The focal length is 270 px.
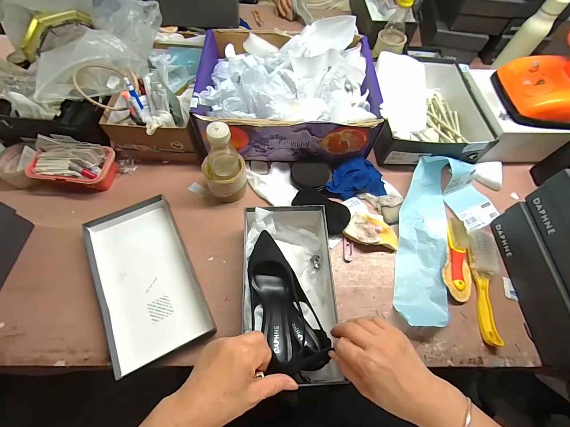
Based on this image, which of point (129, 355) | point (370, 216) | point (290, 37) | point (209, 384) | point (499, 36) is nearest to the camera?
point (209, 384)

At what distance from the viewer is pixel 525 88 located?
597 millimetres

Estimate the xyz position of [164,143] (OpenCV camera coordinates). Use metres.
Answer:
(-0.271, -0.158, 0.609)

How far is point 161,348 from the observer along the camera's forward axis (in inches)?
18.22

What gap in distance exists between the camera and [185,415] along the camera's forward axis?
0.845ft

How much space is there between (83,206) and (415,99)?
828mm

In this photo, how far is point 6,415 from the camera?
892 millimetres

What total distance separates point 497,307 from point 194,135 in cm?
71.0

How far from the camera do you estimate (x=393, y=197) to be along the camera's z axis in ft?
2.042

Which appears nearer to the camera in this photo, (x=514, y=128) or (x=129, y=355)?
(x=129, y=355)

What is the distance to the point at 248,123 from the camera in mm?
546

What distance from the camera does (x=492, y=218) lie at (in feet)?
2.014

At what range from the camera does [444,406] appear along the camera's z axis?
0.907 ft

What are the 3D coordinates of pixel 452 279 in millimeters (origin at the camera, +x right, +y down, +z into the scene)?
(338, 134, 545)

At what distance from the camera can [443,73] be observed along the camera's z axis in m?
0.777

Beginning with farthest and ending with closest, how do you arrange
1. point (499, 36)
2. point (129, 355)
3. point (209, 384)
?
point (499, 36) → point (129, 355) → point (209, 384)

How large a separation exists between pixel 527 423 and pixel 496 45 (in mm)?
1053

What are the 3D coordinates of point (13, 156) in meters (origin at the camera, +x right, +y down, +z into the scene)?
(-0.624, -0.132, 0.622)

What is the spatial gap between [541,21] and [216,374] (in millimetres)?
1059

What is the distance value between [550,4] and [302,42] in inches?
24.36

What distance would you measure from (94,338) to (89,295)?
0.079m

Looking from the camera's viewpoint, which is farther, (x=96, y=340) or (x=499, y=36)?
(x=499, y=36)

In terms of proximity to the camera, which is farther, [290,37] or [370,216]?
[290,37]
